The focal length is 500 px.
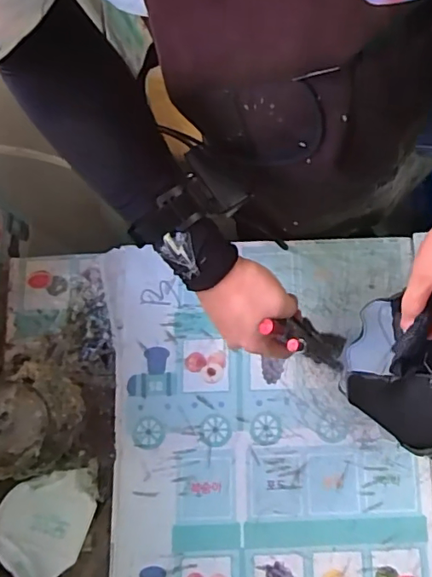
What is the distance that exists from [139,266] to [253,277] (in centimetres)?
28.0

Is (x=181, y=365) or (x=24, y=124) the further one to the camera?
(x=24, y=124)

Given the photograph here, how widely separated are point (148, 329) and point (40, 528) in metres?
0.260

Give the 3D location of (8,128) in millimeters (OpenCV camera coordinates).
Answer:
(-282, -222, 725)

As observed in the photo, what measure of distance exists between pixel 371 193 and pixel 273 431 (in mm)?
322

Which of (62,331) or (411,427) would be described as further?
(62,331)

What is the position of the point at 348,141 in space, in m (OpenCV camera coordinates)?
(0.118, -0.130, 0.426)

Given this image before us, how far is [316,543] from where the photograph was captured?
62.4 cm

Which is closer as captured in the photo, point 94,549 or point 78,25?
point 78,25

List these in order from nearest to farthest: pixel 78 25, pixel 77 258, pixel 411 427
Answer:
pixel 78 25 < pixel 411 427 < pixel 77 258

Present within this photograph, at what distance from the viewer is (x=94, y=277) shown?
70.8cm

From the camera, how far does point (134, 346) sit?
0.686 metres

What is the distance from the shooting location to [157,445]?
2.180ft

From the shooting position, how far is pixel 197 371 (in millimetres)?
671

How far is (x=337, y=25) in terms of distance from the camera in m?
0.271

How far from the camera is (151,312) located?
691 millimetres

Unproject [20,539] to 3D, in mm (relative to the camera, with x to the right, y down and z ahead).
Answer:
(-224, 292, 642)

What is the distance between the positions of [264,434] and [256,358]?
0.095 m

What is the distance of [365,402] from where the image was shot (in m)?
0.555

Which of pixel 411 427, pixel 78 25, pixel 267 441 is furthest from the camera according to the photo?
pixel 267 441

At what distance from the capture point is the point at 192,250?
447mm

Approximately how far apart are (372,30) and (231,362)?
1.537ft

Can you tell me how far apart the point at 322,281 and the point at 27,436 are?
0.387m
